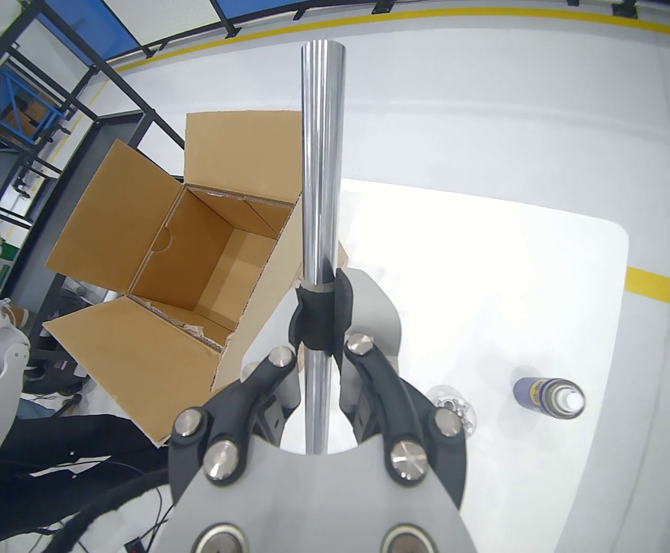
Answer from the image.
> Length of the straight line joining the shiny metal rod at (320,157) and the can at (549,398), in cm?
34.3 cm.
> Length of the straight line joining point (163,230) and point (420,113), in cm?
144.8 cm.
> Length of the straight line joining point (309,170) and point (89,494), in cm?
118.5 cm.
